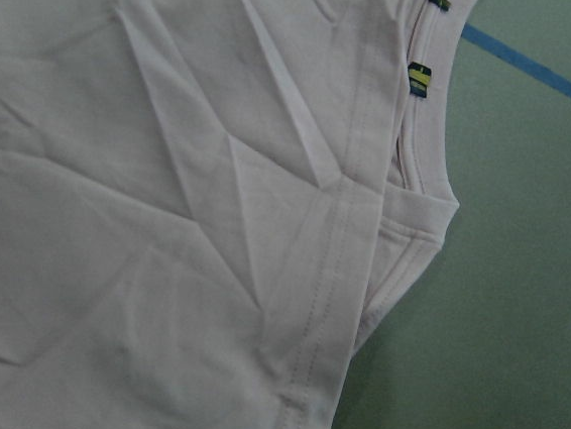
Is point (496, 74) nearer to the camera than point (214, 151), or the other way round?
Should be point (214, 151).

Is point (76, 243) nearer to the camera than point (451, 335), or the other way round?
Should be point (76, 243).

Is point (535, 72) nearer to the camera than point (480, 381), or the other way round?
Should be point (480, 381).

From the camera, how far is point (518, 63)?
Point (518, 63) sits about 24.8 cm away.

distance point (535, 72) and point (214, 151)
About 18.2 cm, straight-line.

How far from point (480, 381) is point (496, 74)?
Approximately 15.5 cm.

